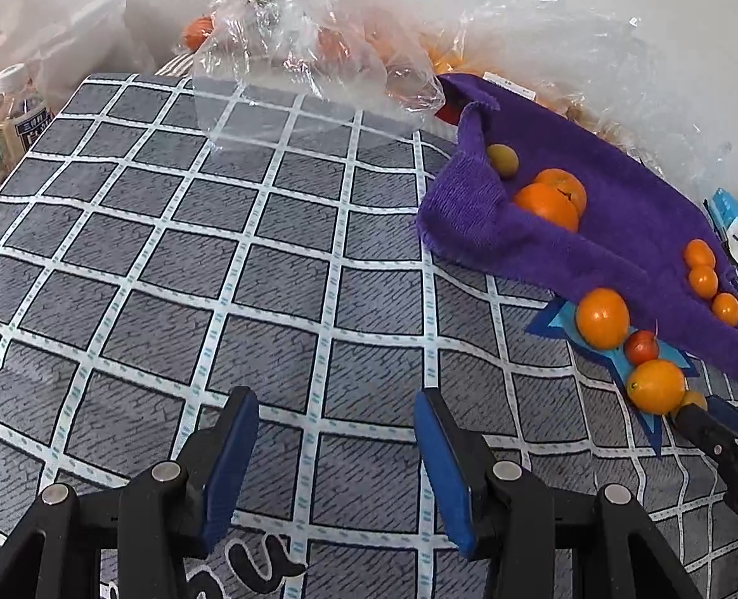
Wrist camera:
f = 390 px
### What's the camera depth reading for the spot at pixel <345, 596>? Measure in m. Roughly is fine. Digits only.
0.10

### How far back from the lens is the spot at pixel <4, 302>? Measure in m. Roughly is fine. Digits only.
0.11

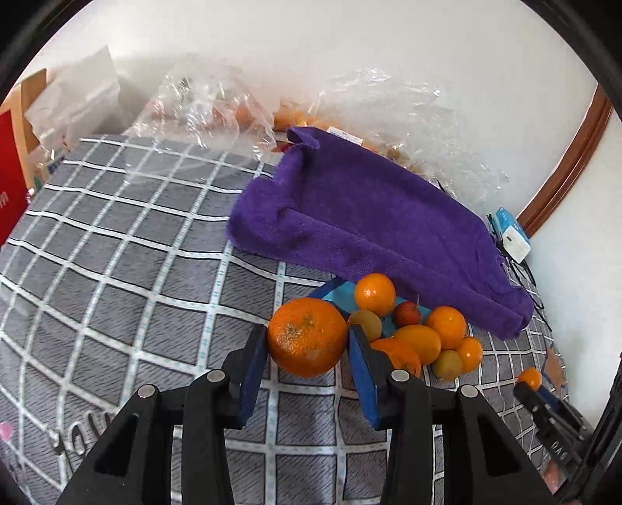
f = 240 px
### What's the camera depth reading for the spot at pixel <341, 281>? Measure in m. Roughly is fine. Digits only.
0.19

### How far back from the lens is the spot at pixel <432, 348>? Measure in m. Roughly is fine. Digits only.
0.15

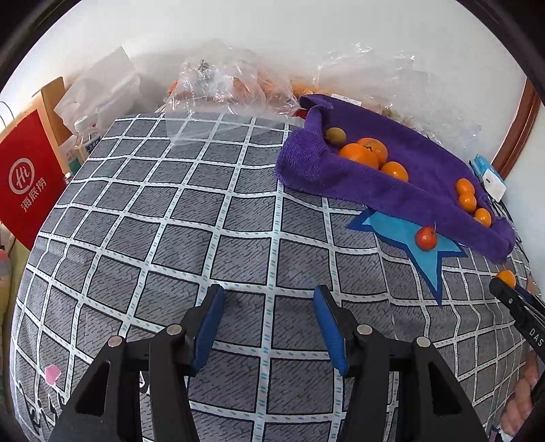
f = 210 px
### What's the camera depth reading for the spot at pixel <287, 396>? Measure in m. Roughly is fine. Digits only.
0.09

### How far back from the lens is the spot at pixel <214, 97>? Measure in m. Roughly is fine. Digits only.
0.23

